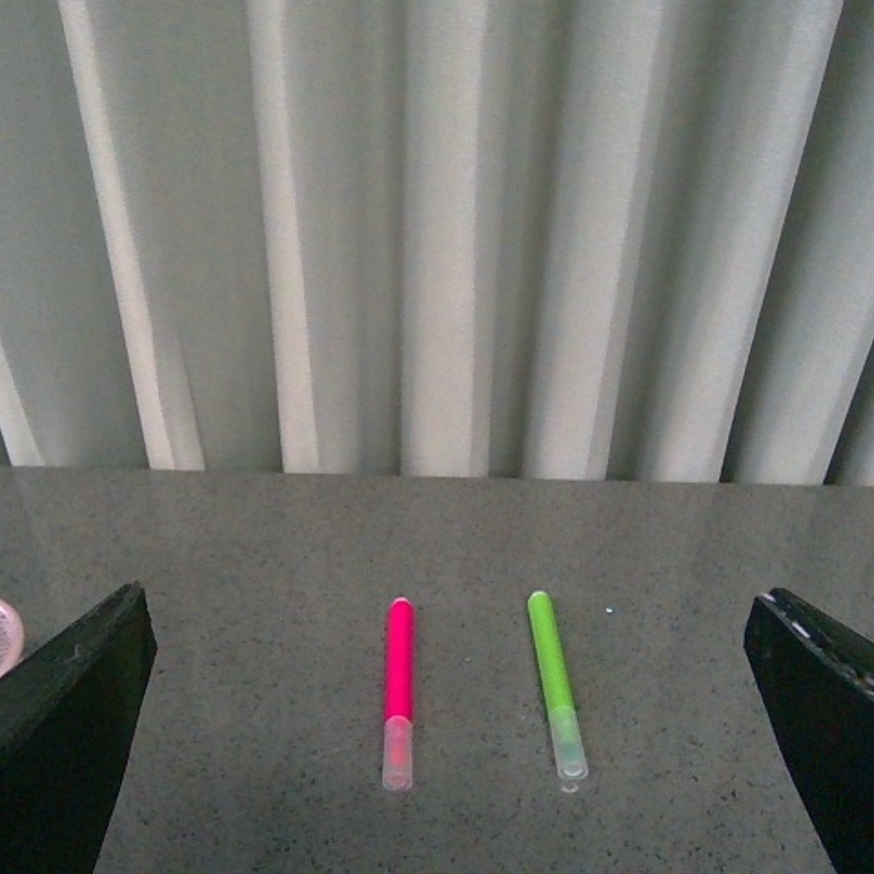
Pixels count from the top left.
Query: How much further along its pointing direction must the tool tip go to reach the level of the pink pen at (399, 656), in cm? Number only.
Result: 24.1
